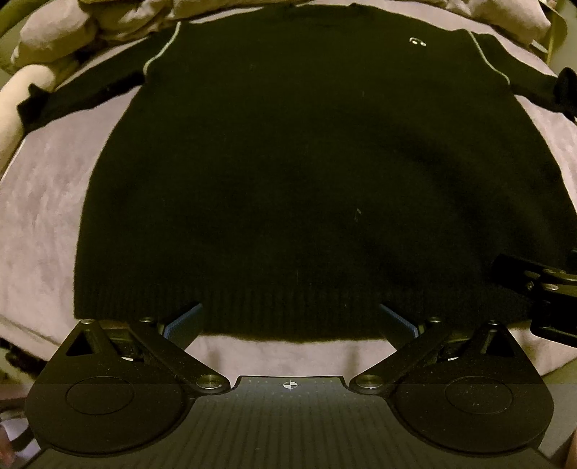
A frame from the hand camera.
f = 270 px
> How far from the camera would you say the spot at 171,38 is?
37.2 centimetres.
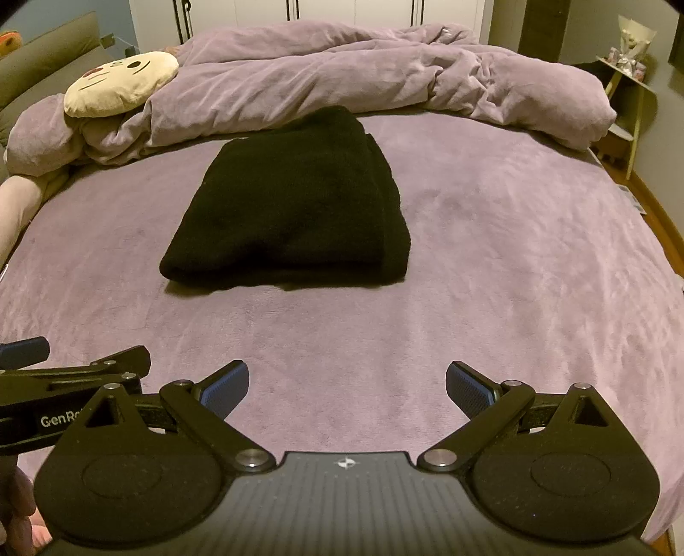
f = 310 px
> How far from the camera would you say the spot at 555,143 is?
57.0 centimetres.
